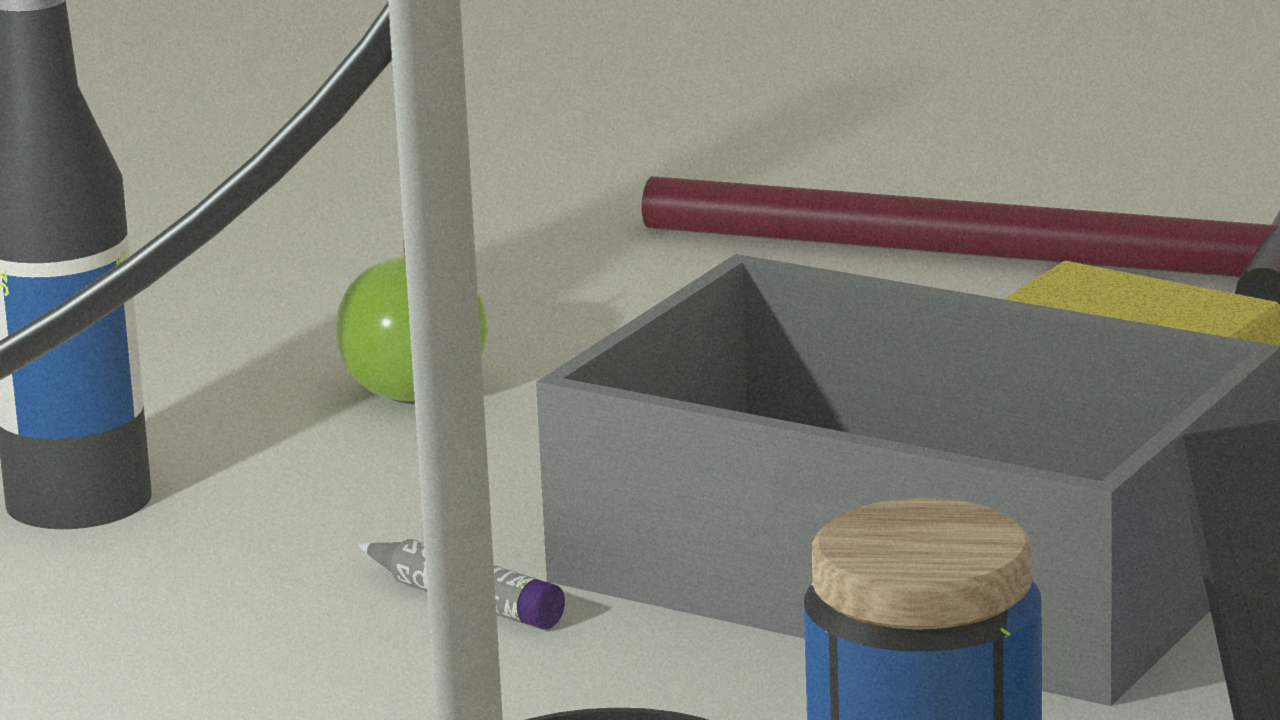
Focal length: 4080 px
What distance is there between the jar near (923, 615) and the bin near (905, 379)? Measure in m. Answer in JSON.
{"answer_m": 0.44}
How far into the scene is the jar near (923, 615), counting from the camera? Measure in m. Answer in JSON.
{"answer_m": 1.21}
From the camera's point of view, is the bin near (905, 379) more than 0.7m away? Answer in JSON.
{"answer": true}
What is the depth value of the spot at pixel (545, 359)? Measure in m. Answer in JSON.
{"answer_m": 1.80}
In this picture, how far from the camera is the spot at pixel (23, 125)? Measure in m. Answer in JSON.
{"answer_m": 1.60}
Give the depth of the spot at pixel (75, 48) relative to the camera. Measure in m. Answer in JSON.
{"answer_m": 2.26}
